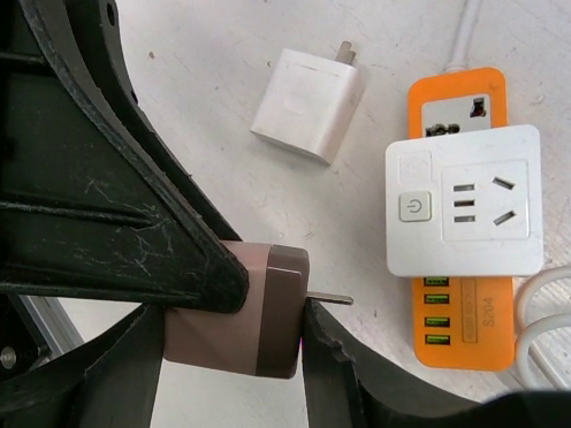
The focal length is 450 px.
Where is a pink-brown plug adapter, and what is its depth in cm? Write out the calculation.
Location: (253, 341)
Edges: (209, 367), (306, 252)
Size in pixels = √((306 - 209)² + (367 - 252)²) = 150 px
Physical size ≈ 4.9 cm
Distance from the camera = focal length × physical size / size in pixels = 450 × 4.9 / 150 = 14.7 cm
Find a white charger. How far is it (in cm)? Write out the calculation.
Location: (312, 98)
Edges: (291, 148), (327, 59)
Size in pixels = √((327 - 291)² + (148 - 59)²) = 96 px
Physical size ≈ 5.7 cm
Distance from the camera = focal length × physical size / size in pixels = 450 × 5.7 / 96 = 26.7 cm
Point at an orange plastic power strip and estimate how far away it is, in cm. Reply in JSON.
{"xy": [463, 314], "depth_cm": 23.5}
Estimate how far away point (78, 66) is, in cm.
12.0
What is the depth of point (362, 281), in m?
0.288
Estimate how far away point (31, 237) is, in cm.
12.9
